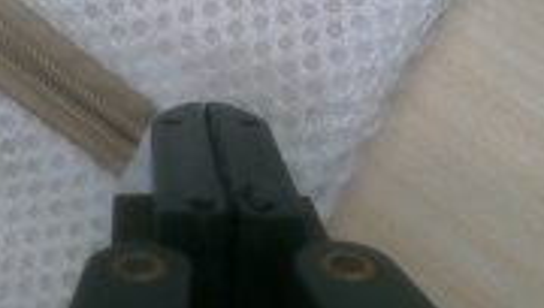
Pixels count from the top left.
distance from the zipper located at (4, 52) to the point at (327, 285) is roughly 7.4 cm
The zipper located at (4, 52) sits 10.8 cm from the camera.
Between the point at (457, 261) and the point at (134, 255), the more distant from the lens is the point at (457, 261).
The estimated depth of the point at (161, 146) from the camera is 8.2 cm.
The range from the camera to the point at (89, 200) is 10.8 cm.
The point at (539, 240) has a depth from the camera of 11.4 cm.
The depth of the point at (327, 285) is 6.4 cm.
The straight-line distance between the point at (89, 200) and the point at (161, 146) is 3.2 cm.
